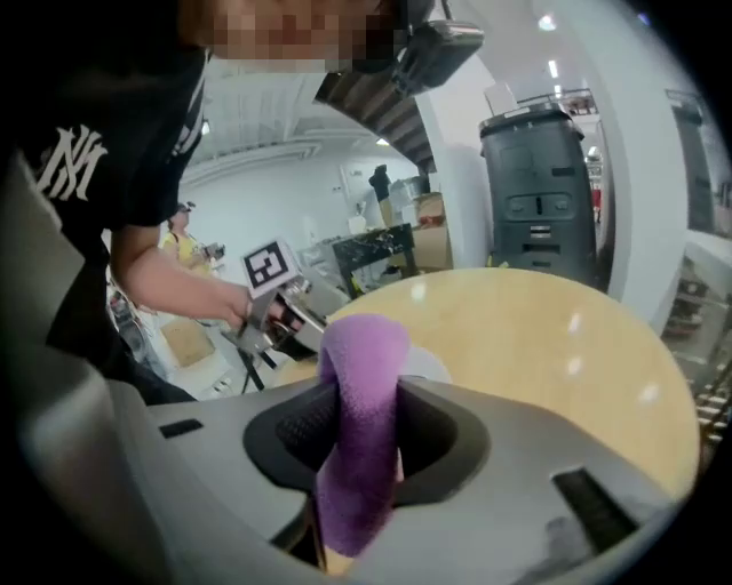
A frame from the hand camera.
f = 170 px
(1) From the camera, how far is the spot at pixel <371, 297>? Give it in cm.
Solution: about 42.6 centimetres
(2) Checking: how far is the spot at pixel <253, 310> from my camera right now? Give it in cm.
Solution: about 18.6 centimetres
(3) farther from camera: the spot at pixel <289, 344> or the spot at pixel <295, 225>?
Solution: the spot at pixel <295, 225>
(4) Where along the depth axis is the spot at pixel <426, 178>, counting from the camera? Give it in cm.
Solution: about 172.8 centimetres
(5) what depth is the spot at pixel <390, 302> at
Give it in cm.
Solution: about 37.9 centimetres
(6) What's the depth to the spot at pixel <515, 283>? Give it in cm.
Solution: about 29.5 centimetres
